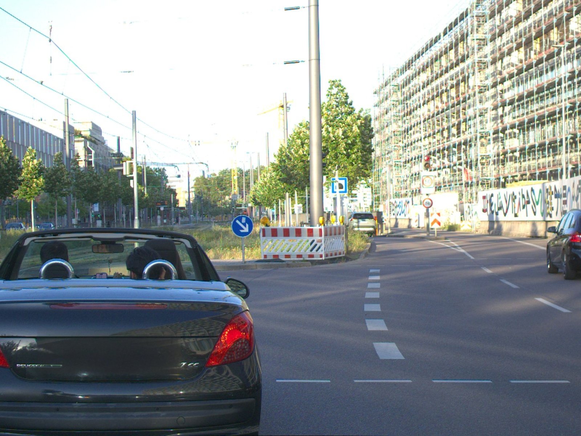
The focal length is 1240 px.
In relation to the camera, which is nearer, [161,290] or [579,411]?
[161,290]

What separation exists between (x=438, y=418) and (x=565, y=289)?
1588 cm

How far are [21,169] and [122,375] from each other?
56321mm

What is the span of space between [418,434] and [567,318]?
1004 centimetres

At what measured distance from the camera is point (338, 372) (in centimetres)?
1192

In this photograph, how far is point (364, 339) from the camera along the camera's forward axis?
49.3 feet

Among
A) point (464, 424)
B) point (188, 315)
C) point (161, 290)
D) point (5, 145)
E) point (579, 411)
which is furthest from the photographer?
point (5, 145)

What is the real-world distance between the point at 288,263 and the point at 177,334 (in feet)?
92.5

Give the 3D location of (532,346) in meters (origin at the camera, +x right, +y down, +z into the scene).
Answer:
(2.78, 1.47, 14.34)

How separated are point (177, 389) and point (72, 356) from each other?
0.54 m

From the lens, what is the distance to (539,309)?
1968 centimetres

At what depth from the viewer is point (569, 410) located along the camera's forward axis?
383 inches

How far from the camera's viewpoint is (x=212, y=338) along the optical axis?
6306 millimetres

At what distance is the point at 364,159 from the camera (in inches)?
1610

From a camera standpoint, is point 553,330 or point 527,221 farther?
point 527,221

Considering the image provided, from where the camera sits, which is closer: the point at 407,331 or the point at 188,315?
the point at 188,315

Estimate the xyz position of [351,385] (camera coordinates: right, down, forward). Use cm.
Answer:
(54, 147, 1104)

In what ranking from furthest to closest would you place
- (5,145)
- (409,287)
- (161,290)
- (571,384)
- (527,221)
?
1. (527,221)
2. (5,145)
3. (409,287)
4. (571,384)
5. (161,290)

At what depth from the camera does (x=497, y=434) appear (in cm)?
860

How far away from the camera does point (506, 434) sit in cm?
869

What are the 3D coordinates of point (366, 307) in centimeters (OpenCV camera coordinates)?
(123, 144, 2022)

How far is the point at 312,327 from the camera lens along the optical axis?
16612 mm

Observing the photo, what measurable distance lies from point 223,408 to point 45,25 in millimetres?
32796
